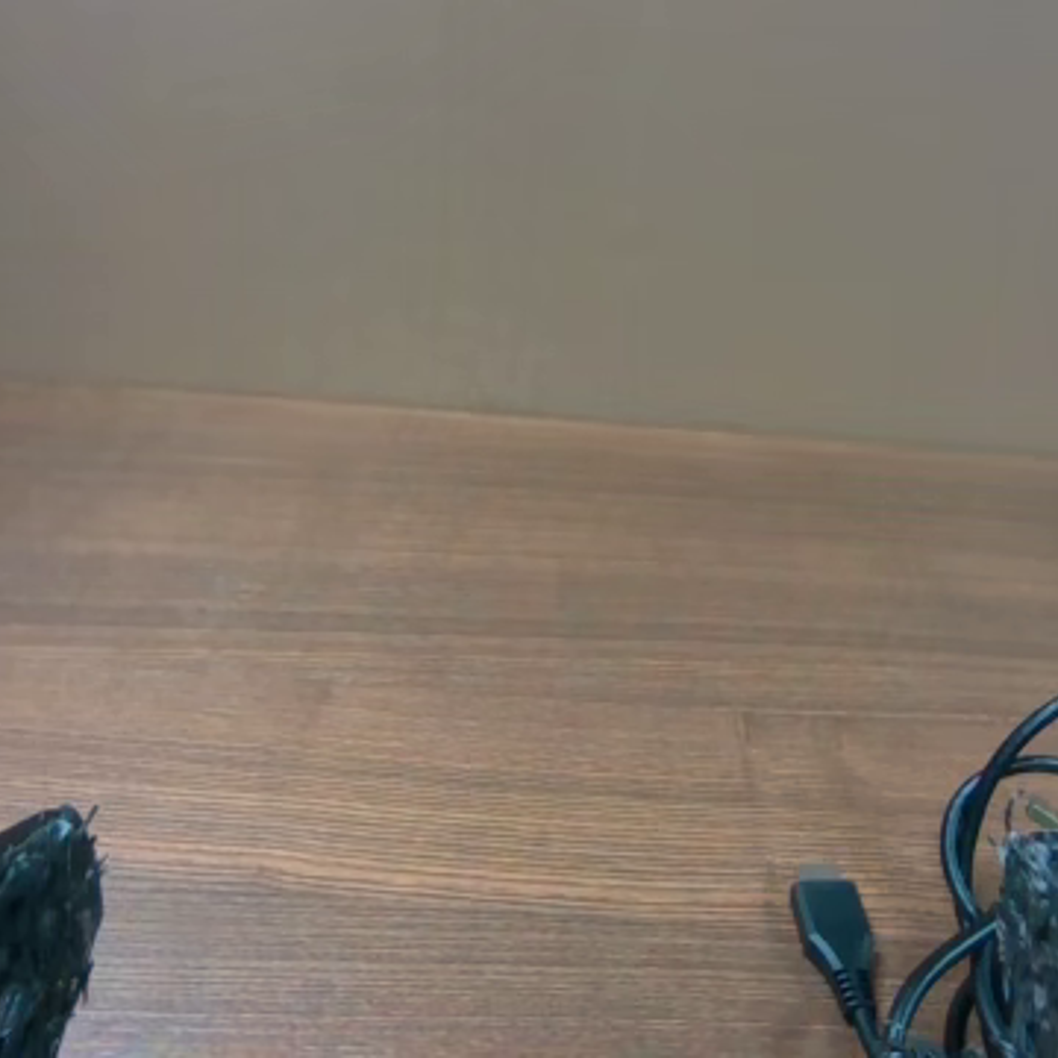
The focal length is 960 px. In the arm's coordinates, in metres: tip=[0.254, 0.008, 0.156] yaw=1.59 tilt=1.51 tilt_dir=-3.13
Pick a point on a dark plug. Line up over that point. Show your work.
Dark plug: pixel (836, 927)
Where the gripper would land: below the picture
Offset right in the picture ≈ 0.091 m
Offset up in the picture ≈ 0.122 m
Picture right, in the arm's axes = (cos(yaw), sin(yaw)) = (cos(1.59), sin(1.59)) = (-0.019, 1.000)
Picture up, in the arm's axes = (-sin(yaw), cos(yaw)) = (-1.000, -0.019)
Move = offset right × picture right + offset up × picture up = 0.091 × (-0.019, 1.000) + 0.122 × (-1.000, -0.019) = (-0.124, 0.089) m
New position = tip + move = (0.254, 0.008) + (-0.124, 0.089) = (0.130, 0.097) m
Distance to move = √((-0.124)² + 0.089²) = 0.153 m
Already lined up (within 0.02 m)? 0.153 ≥ 0.02, so no
